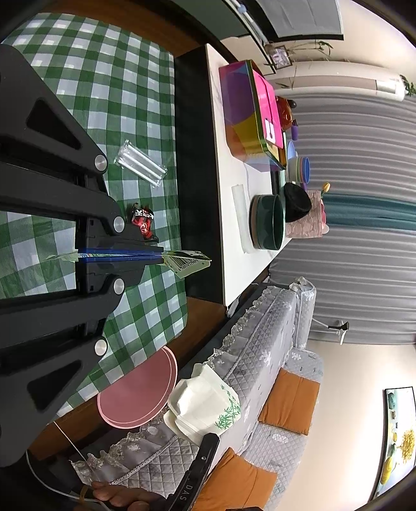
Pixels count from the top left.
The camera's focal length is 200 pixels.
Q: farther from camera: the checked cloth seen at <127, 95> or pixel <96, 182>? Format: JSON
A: {"answer": "checked cloth seen at <127, 95>"}
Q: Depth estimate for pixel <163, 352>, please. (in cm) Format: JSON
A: {"answer_cm": 44.5}
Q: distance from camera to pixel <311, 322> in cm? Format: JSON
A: {"answer_cm": 198.8}
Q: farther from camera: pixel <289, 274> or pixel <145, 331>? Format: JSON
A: {"answer": "pixel <289, 274>"}
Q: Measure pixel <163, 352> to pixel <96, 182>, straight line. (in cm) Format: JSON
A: {"answer_cm": 47.2}
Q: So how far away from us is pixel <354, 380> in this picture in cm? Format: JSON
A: {"answer_cm": 120.8}
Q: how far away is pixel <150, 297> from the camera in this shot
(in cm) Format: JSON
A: {"answer_cm": 33.8}
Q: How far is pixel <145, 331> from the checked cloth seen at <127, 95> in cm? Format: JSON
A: {"answer_cm": 42.3}
